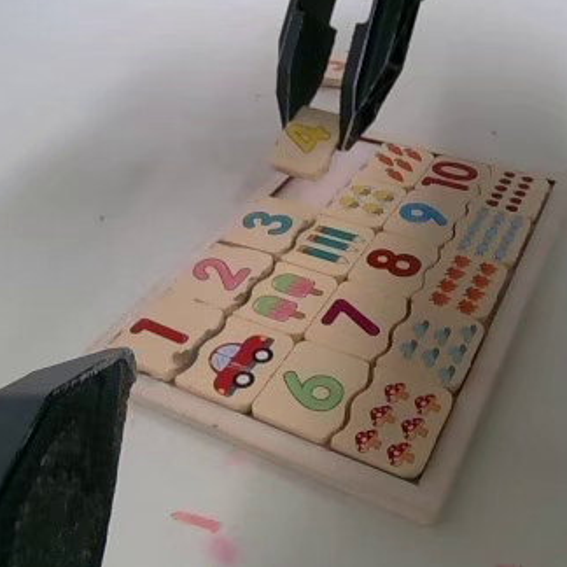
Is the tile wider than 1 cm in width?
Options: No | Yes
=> Yes
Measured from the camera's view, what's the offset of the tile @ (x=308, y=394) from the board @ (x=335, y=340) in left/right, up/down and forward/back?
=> 0.9 cm left; 1.6 cm down; 1.8 cm back.
